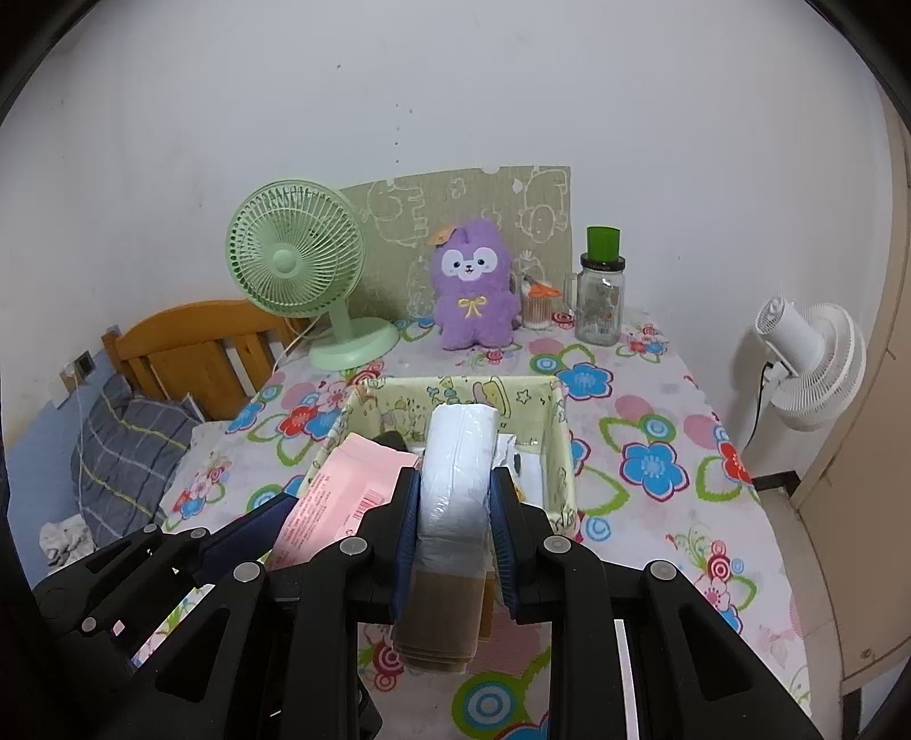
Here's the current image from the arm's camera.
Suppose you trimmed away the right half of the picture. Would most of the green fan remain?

Yes

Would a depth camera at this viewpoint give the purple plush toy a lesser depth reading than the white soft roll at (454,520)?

No

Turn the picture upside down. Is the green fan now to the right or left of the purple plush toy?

Right

